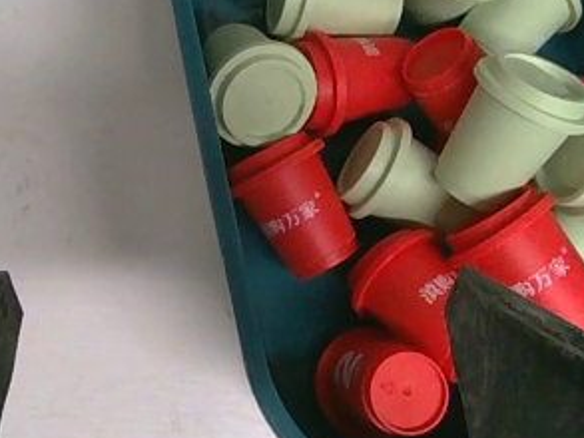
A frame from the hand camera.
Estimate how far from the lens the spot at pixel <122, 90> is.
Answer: 278 mm.
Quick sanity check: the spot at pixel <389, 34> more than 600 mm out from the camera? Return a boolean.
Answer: False
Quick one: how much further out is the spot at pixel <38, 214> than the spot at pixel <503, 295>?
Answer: 131 mm.
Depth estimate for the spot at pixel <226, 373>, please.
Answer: 268 mm.
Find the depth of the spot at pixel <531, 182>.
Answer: 258 mm.
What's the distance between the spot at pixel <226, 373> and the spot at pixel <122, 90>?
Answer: 107 mm.
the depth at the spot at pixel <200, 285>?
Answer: 272 mm.
